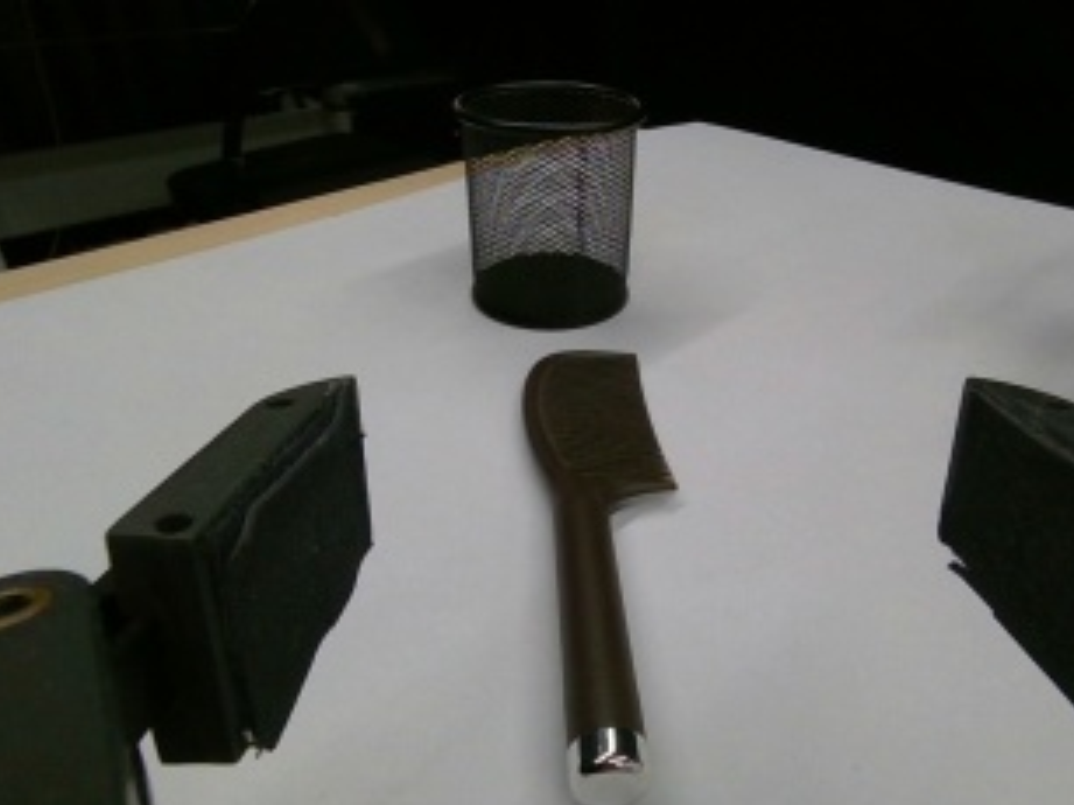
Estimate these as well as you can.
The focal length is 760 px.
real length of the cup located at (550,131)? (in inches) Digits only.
5.0
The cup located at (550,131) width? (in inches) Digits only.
3.0
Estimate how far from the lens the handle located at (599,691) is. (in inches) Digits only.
7.2
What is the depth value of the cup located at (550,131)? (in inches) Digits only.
12.6
